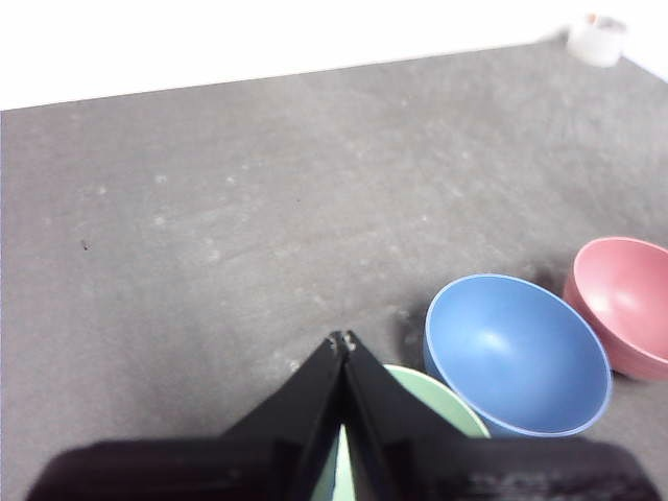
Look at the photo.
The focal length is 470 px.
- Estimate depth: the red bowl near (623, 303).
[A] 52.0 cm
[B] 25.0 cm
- A
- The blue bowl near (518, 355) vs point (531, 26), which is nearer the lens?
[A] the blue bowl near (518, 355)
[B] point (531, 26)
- A
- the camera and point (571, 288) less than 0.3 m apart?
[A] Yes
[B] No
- B
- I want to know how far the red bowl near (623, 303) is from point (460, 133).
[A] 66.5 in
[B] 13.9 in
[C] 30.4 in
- B
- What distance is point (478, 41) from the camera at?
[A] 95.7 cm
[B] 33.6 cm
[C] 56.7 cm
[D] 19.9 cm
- A
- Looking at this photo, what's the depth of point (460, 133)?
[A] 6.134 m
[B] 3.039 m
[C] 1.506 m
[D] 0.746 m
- D
